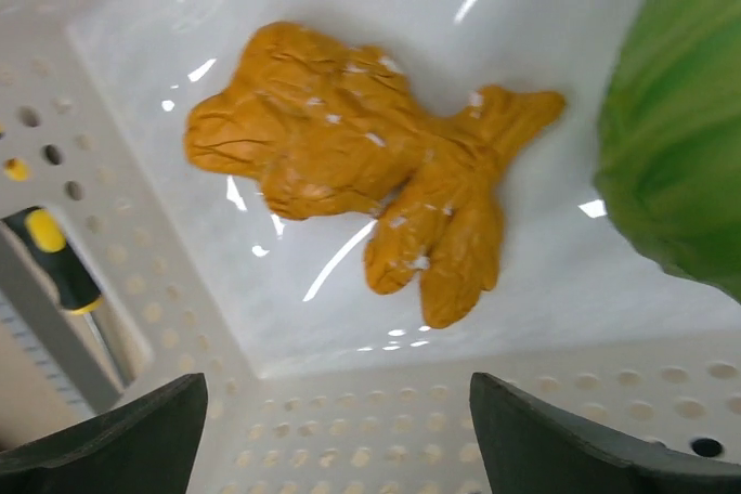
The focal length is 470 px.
Measured from the fingertips, the screwdriver near (29, 222) is 17 cm away.
